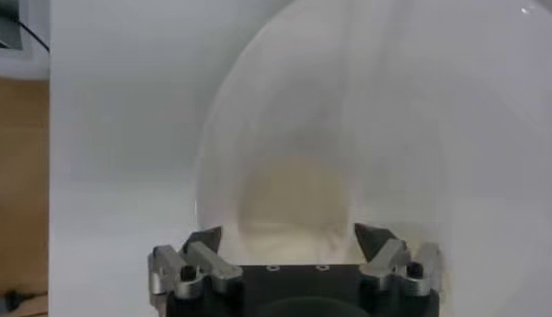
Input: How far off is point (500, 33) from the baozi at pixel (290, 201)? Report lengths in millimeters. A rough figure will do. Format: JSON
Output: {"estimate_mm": 195}
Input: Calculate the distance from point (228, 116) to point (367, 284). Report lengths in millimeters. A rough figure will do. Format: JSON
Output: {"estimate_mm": 139}
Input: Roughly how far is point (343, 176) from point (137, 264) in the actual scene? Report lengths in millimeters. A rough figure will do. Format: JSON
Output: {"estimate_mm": 166}
